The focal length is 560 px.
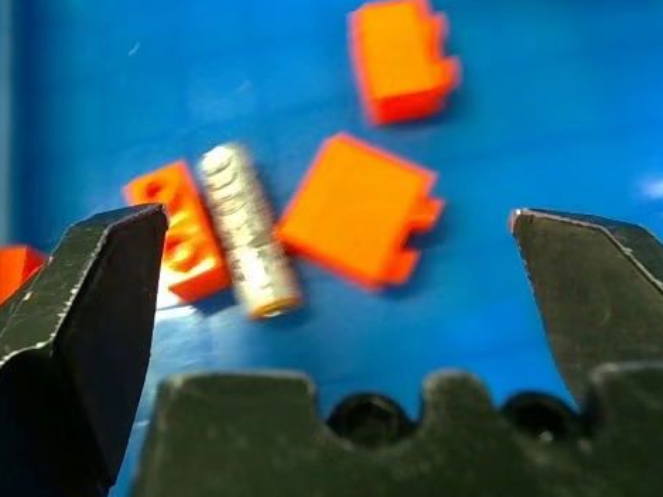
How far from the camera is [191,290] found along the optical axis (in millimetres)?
153

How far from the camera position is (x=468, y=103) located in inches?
6.69

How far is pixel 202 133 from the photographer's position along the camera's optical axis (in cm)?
17.5

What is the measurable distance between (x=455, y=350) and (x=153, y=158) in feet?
0.355

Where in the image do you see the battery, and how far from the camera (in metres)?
(246, 229), 0.151 metres

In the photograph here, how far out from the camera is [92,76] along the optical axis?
0.184 metres

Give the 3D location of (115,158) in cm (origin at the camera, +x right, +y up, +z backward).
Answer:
(-7.0, 2.9, -17.5)

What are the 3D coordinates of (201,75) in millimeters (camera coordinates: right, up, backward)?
(-43, 58, -181)

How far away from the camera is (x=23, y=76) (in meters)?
0.183

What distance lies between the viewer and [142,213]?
0.289ft

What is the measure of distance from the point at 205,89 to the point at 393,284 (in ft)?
0.292

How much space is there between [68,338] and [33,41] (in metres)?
0.170

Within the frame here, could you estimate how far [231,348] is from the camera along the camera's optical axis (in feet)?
0.512

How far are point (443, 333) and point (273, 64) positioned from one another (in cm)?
10.1

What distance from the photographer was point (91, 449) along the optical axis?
0.218 feet
